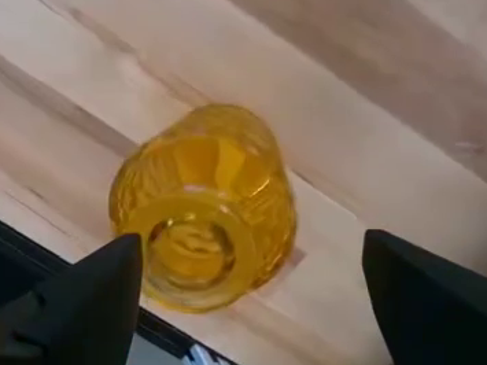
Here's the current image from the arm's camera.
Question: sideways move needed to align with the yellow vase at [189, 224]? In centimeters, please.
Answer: That's 1.8 cm left.

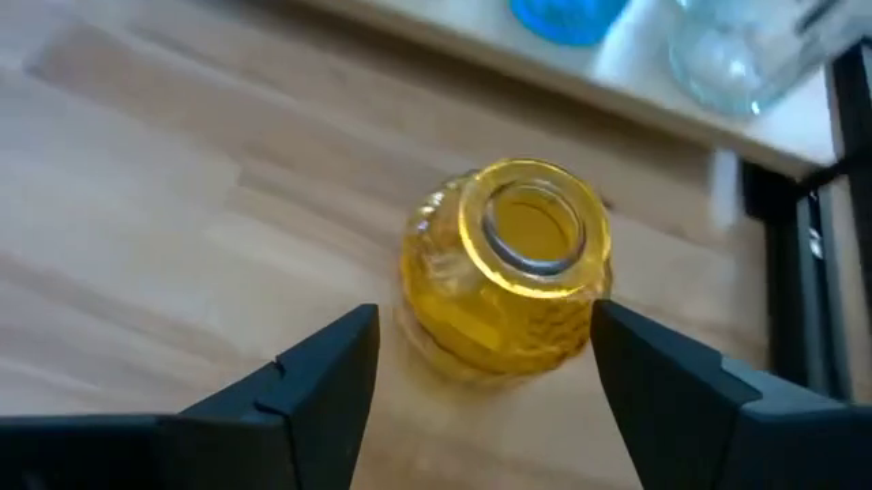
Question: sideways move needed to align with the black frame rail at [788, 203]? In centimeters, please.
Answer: That's 16.8 cm right.

